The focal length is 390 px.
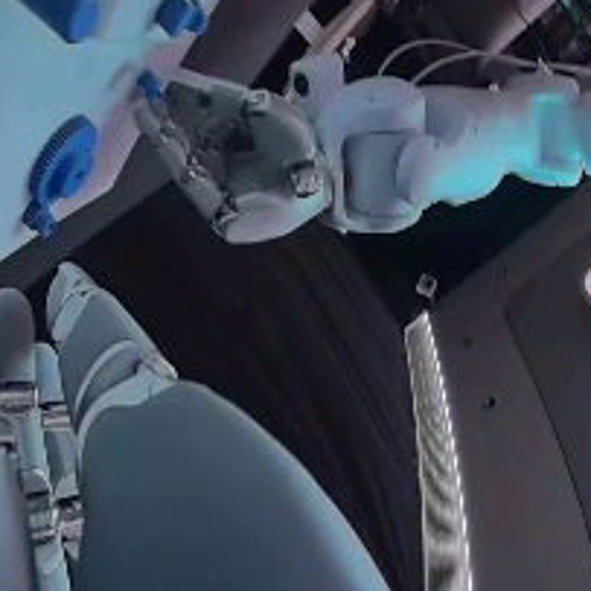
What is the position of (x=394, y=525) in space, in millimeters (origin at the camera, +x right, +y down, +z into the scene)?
(476, 761, 1620)

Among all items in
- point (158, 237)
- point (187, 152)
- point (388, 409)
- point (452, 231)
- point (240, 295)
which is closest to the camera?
point (187, 152)

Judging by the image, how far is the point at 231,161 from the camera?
0.322m

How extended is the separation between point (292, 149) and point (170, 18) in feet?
0.388

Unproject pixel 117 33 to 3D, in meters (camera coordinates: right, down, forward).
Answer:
(-0.093, -0.132, 0.209)

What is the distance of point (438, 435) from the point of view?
90.85 inches

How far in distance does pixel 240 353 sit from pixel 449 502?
1446mm

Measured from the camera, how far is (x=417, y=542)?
70.74 inches

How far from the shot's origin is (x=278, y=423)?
1146 mm

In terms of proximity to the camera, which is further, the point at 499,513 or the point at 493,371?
the point at 493,371

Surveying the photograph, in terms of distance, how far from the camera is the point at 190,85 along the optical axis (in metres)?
0.312

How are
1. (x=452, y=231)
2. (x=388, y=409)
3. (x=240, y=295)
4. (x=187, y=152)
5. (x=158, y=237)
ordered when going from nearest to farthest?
1. (x=187, y=152)
2. (x=158, y=237)
3. (x=240, y=295)
4. (x=388, y=409)
5. (x=452, y=231)

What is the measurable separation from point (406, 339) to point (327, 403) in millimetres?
1746

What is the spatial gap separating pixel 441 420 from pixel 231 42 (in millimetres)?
2277

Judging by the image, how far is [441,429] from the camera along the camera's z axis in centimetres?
231.9

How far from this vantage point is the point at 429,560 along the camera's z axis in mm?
1757

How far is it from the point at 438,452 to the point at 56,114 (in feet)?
7.759

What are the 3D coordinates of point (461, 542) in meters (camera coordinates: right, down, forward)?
(0.857, 0.860, 1.711)

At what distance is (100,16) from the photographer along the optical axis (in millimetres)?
189

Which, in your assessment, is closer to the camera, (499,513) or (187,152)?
(187,152)

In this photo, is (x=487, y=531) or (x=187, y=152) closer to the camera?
(x=187, y=152)

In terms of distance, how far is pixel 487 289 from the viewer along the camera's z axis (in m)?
2.821

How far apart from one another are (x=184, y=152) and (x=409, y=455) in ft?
6.953
